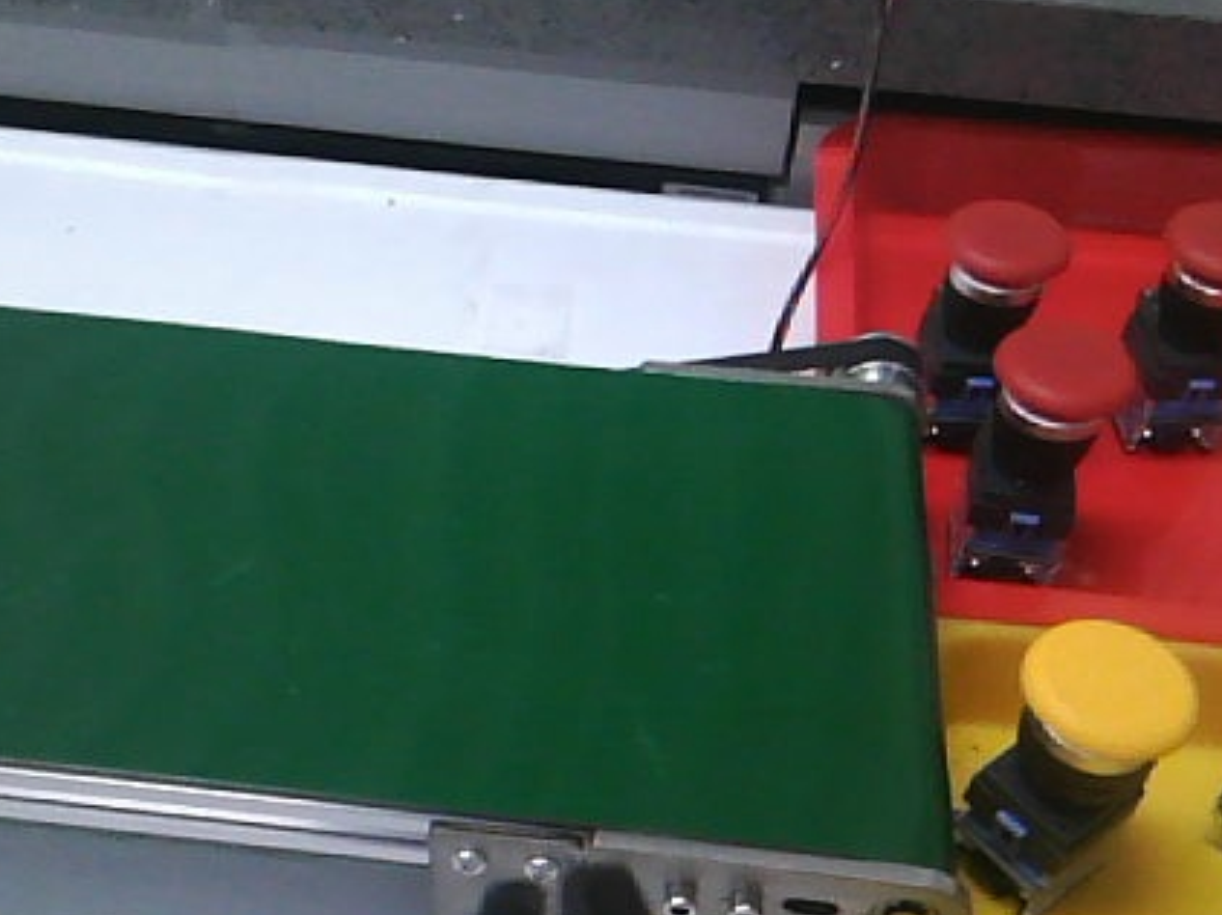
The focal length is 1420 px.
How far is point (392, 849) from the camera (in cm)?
30.7
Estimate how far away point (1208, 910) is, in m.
0.36
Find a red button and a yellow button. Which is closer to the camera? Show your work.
Red button: at (1003, 241), depth ≈ 42.5 cm
Yellow button: at (1098, 681), depth ≈ 31.5 cm
Compare the depths: 31.5 < 42.5
Closer: yellow button
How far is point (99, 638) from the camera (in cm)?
32.7
